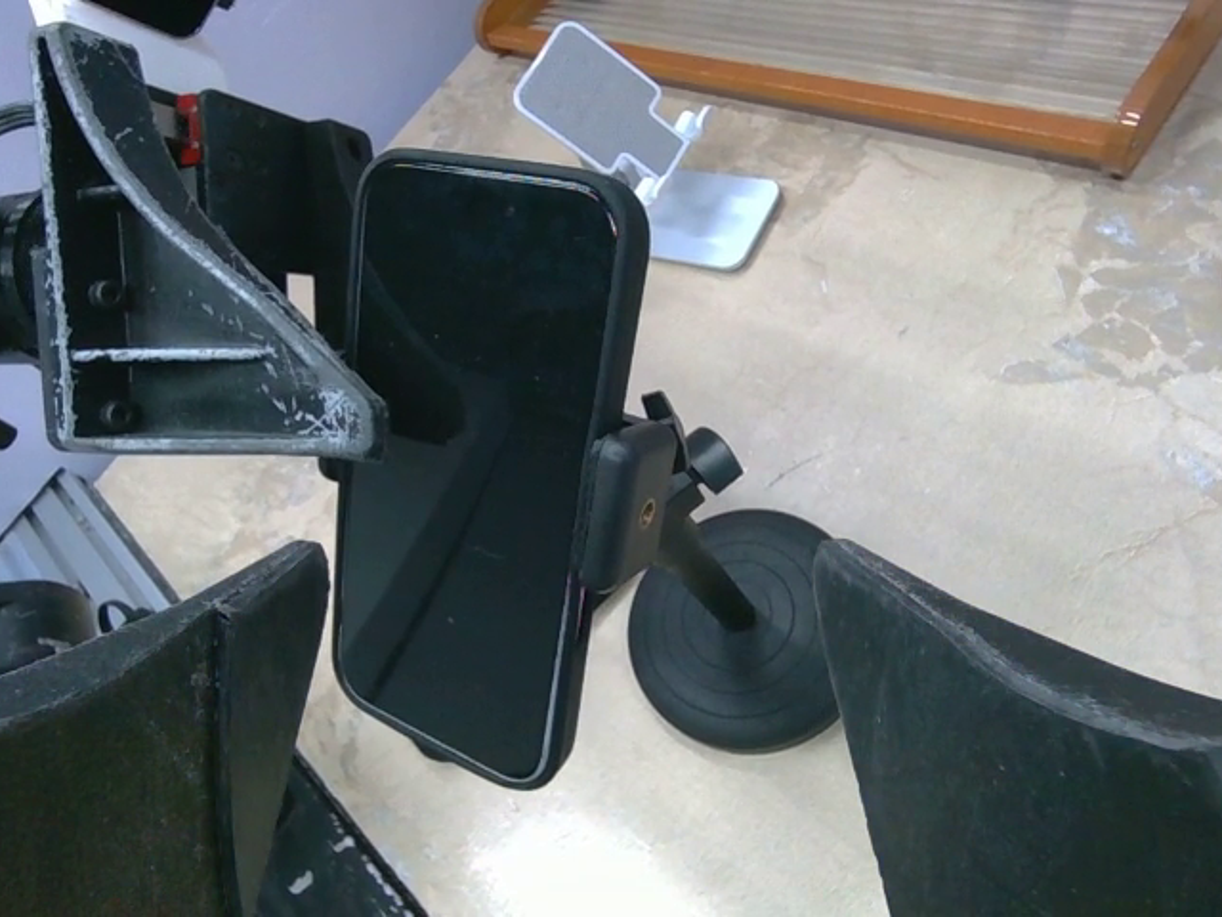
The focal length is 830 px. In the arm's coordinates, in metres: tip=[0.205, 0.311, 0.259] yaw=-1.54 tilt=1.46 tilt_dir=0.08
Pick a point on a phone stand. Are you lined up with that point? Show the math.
Phone stand: pixel (728, 663)
Spot straight below the gripper: (818, 797)
Error right in the image ≈ -0.028 m
Error up in the image ≈ 0.056 m
Image right, in the arm's axes = (cos(yaw), sin(yaw)) = (cos(-1.54), sin(-1.54)) = (0.031, -1.000)
Image up, in the arm's axes = (-sin(yaw), cos(yaw)) = (1.000, 0.031)
Move = error right × image right + error up × image up = -0.028 × (0.031, -1.000) + 0.056 × (1.000, 0.031) = (0.055, 0.030) m
Target = tip + move = (0.205, 0.311) + (0.055, 0.030) = (0.260, 0.341) m
Distance to move = √(0.055² + 0.030²) = 0.063 m
Lined up (within 0.02 m)? 0.063 ≥ 0.02, so no
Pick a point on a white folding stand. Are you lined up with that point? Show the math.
White folding stand: pixel (589, 96)
Spot straight below the gripper: (818, 797)
Error right in the image ≈ -0.050 m
Error up in the image ≈ 0.348 m
Image right, in the arm's axes = (cos(yaw), sin(yaw)) = (cos(-1.54), sin(-1.54)) = (0.031, -1.000)
Image up, in the arm's axes = (-sin(yaw), cos(yaw)) = (1.000, 0.031)
Move = error right × image right + error up × image up = -0.050 × (0.031, -1.000) + 0.348 × (1.000, 0.031) = (0.346, 0.061) m
Target = tip + move = (0.205, 0.311) + (0.346, 0.061) = (0.551, 0.372) m
Distance to move = √(0.346² + 0.061²) = 0.351 m
Lined up (within 0.02 m)? 0.351 ≥ 0.02, so no
